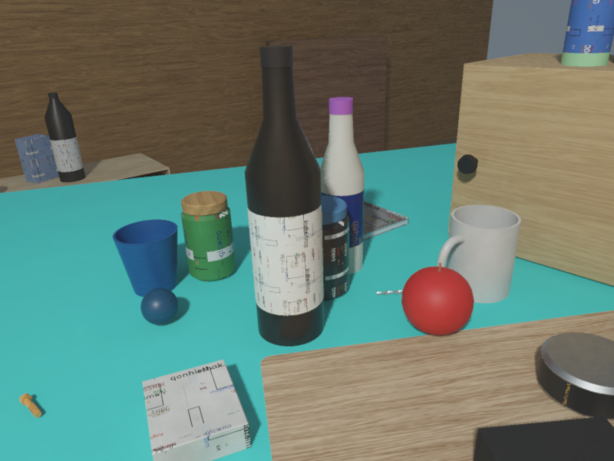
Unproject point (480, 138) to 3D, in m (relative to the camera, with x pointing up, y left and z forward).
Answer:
(0.128, -0.241, 0.668)

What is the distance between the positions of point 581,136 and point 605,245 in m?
0.14

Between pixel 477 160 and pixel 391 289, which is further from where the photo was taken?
pixel 477 160

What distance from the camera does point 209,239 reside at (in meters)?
0.62

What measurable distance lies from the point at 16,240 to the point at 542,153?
0.82 metres

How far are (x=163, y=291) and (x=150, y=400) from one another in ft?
0.53

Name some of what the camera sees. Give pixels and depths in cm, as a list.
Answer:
- bottle (345,174): 60.4 cm
- jar (208,235): 62.1 cm
- ball (159,306): 54.1 cm
- mug (483,249): 55.7 cm

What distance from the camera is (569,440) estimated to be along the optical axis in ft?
1.10

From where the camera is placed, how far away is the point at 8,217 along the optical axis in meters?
0.91

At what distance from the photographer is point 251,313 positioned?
0.58 m

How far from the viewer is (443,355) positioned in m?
0.49

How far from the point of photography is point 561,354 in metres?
0.44

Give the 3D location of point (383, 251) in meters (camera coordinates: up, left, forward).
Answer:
(-0.032, -0.115, 0.721)

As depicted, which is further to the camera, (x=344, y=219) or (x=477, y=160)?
(x=477, y=160)

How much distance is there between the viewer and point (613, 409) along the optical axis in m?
0.40

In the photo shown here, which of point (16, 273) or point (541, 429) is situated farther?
point (16, 273)

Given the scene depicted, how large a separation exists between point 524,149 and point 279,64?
1.222 ft

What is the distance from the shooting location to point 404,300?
0.52 metres
